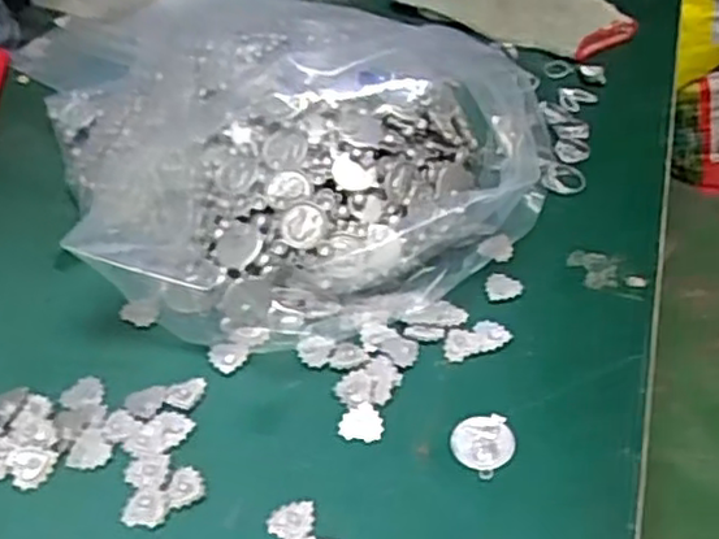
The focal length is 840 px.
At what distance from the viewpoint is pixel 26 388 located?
426 millimetres

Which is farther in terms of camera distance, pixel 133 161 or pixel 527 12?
pixel 527 12

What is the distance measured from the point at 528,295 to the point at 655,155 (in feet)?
0.555

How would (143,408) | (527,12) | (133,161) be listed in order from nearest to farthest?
(143,408), (133,161), (527,12)

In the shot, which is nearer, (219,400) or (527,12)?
(219,400)

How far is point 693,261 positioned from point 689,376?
300 millimetres

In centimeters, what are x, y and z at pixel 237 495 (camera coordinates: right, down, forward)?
(-5.3, 10.1, 38.0)

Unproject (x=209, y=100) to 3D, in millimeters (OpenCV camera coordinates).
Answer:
(-88, -101, 520)

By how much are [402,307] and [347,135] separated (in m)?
0.103

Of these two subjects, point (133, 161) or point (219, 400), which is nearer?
point (219, 400)

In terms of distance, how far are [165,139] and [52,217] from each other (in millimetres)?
85

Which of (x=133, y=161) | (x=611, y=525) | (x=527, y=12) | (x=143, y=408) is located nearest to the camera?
(x=611, y=525)

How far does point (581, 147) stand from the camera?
56.1cm

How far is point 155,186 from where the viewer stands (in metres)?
0.497

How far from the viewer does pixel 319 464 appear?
0.389 meters

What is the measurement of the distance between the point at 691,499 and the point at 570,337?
0.871 meters

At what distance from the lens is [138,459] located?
39.6cm

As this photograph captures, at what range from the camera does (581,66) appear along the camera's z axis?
0.631 meters

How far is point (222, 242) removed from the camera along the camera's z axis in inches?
17.93

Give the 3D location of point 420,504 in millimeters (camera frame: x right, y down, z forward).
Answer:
(28, 106, 373)

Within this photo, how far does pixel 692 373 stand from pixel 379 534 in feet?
3.720

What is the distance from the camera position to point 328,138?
18.92 inches

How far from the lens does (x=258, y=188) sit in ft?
1.526
